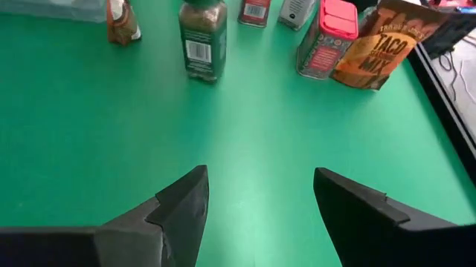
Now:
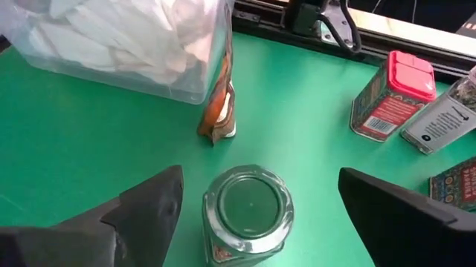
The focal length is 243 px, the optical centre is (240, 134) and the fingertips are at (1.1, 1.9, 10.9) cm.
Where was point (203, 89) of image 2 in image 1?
[100, 4]
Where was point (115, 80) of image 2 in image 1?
[17, 6]
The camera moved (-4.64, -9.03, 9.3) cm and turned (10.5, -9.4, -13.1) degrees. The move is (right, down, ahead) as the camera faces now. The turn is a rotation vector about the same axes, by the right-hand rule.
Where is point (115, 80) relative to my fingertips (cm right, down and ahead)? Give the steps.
In image 1: (17, 6)
Lens distortion: small
Without the rotation = (17, 6) rotated by (-10.5, 9.4, 13.1) degrees = (118, 35)
Disparity in y = 35 - 80 = -45 px
Pixels from centre = 35 - 134 = -99 px
Depth = (focal length × move down - pixels from centre × move ahead) / disparity = (243 × (-9.03) - (-99) × 9.3) / (-45) = (-2194.29 - (-920.7)) / (-45) = -1273.59 / (-45) = 28.3 cm
Right of the camera ≈ -14.7 cm
Down from the camera ≈ -6.4 cm
Offset = (right, down, depth) - fingertips = (-14.7, -6.4, 28.3) - (1.1, 1.9, 10.9) = (-15.8, -8.3, 17.4) cm
Is that point where the fingertips would close? no
